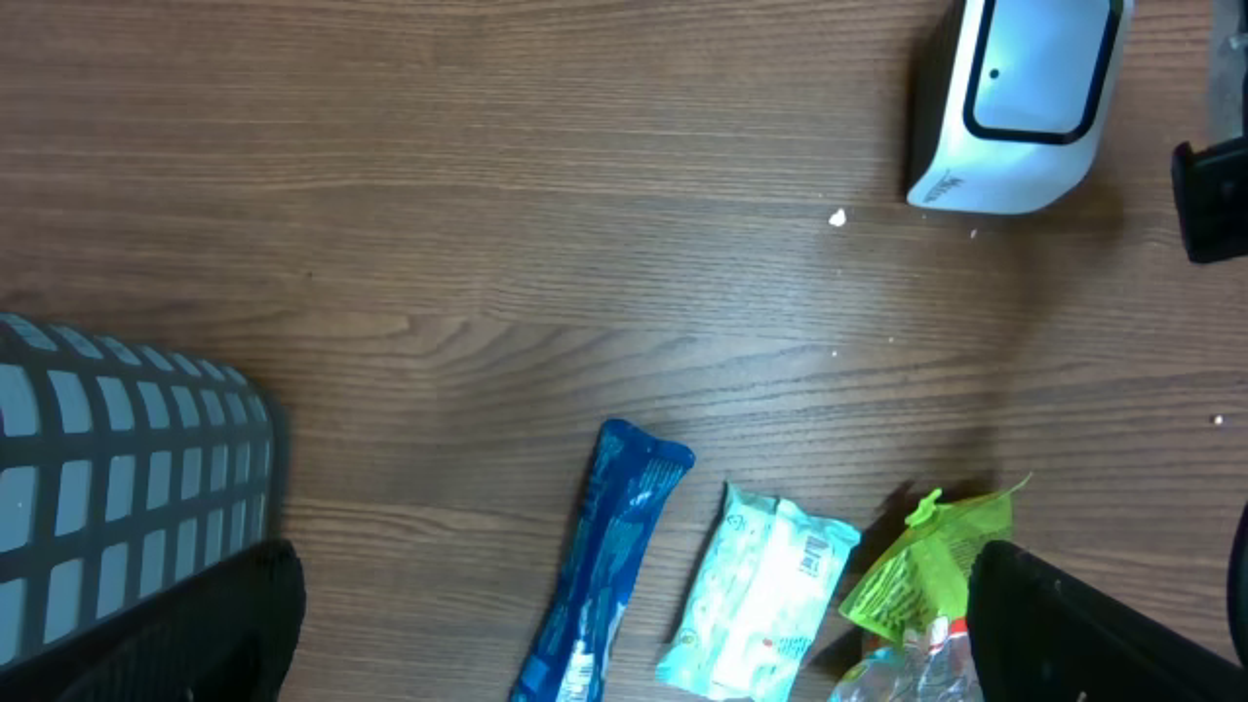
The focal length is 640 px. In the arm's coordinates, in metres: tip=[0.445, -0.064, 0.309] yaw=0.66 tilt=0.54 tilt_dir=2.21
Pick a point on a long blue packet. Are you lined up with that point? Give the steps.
Long blue packet: at (644, 465)
Spot straight below the gripper: (618, 450)
Gap right in the picture ≈ 0.016 m
Gap up in the picture ≈ -0.007 m
Picture right, in the arm's axes = (cos(yaw), sin(yaw)) = (cos(0.66), sin(0.66)) = (0.790, 0.613)
Picture up, in the arm's axes = (-sin(yaw), cos(yaw)) = (-0.613, 0.790)
Move = gap right × picture right + gap up × picture up = 0.016 × (0.790, 0.613) + (-0.007) × (-0.613, 0.790) = (0.017, 0.004) m
Target = tip + move = (0.445, -0.064) + (0.017, 0.004) = (0.462, -0.060) m
Distance to move = √(0.017² + 0.004²) = 0.017 m
Lined up (within 0.02 m)? 0.017 < 0.02, so yes
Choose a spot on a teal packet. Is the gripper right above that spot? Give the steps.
Teal packet: at (777, 554)
Spot straight below the gripper: (618, 450)
Gap right in the picture ≈ 0.094 m
Gap up in the picture ≈ -0.059 m
Picture right, in the arm's axes = (cos(yaw), sin(yaw)) = (cos(0.66), sin(0.66)) = (0.790, 0.613)
Picture up, in the arm's axes = (-sin(yaw), cos(yaw)) = (-0.613, 0.790)
Move = gap right × picture right + gap up × picture up = 0.094 × (0.790, 0.613) + (-0.059) × (-0.613, 0.790) = (0.110, 0.011) m
Target = tip + move = (0.445, -0.064) + (0.110, 0.011) = (0.555, -0.053) m
Distance to move = √(0.110² + 0.011²) = 0.111 m
Lined up (within 0.02 m)? 0.111 ≥ 0.02, so no
